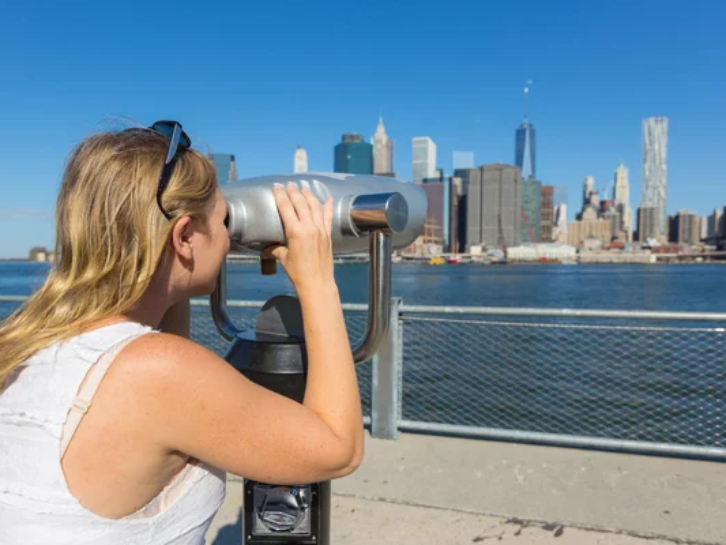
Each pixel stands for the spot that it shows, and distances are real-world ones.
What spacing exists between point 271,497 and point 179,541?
33 centimetres

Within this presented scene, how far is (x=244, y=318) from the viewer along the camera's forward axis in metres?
4.63

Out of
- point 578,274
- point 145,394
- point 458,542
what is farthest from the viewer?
point 578,274

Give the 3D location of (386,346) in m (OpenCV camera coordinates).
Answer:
(0.13, 0.42, 3.42)

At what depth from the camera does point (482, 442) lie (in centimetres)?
341

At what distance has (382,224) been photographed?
1058 millimetres

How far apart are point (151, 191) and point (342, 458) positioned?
0.48 metres

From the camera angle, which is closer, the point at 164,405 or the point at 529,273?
the point at 164,405

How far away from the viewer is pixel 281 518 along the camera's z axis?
47.6 inches

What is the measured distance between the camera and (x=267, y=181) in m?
1.08

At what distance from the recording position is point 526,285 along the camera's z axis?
1852 inches

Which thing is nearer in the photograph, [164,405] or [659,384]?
[164,405]

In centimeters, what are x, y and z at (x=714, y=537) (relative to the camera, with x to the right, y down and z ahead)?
(135, 102, 235)

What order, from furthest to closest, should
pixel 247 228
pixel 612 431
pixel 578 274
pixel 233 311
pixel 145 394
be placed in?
pixel 578 274 → pixel 612 431 → pixel 233 311 → pixel 247 228 → pixel 145 394

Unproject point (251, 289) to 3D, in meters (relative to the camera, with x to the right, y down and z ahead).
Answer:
(-4.98, 0.76, 26.55)

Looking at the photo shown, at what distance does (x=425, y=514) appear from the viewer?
2539mm

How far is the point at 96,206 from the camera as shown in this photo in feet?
2.85

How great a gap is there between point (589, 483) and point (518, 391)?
7.05 metres

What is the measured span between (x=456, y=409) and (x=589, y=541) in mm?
6322

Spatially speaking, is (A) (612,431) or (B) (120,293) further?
(A) (612,431)

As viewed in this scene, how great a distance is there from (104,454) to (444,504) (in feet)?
6.95

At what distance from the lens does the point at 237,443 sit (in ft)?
2.63

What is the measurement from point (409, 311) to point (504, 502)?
1158 millimetres
